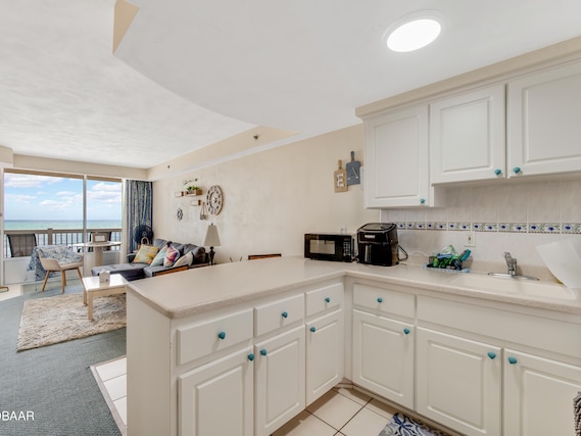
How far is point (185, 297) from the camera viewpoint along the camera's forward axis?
1.20m

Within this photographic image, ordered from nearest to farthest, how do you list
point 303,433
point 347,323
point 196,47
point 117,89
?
point 196,47 → point 303,433 → point 347,323 → point 117,89

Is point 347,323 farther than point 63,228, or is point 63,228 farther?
point 63,228

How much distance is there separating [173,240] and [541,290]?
5731 mm

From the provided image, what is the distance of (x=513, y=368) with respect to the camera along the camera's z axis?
1.36 meters

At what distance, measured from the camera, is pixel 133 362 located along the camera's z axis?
1.35 m

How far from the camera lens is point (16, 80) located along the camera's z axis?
7.31 feet

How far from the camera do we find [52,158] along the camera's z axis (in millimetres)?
4995

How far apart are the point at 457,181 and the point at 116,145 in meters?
4.78

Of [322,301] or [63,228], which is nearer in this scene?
[322,301]

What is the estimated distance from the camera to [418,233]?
223 centimetres

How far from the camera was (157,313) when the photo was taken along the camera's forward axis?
1.14 metres

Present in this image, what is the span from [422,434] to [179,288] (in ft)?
5.46

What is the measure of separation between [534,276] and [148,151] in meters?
5.28

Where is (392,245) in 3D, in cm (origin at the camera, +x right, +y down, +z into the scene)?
(79, 22, 210)

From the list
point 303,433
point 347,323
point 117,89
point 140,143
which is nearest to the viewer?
point 303,433

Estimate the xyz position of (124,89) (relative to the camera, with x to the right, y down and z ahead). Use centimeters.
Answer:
(-158, -122, 242)

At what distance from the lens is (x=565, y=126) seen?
1458mm

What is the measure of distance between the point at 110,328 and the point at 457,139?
154 inches

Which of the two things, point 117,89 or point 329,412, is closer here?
point 329,412

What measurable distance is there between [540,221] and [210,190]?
13.4 feet

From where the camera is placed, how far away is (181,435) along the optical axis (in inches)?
42.2

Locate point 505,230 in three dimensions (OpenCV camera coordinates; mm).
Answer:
(1445, 83, 1850)
